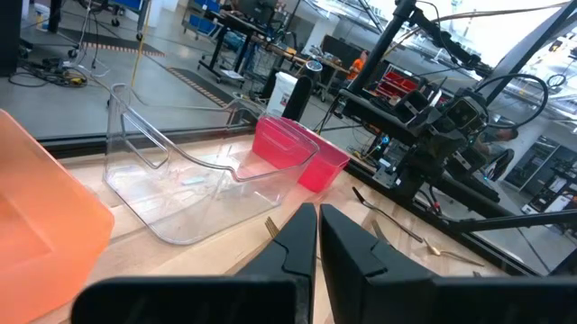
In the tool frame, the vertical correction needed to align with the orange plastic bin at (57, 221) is 2.6 inches down.
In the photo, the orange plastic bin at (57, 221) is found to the left of the gripper.
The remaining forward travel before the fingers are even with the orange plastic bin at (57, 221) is 4.1 inches.
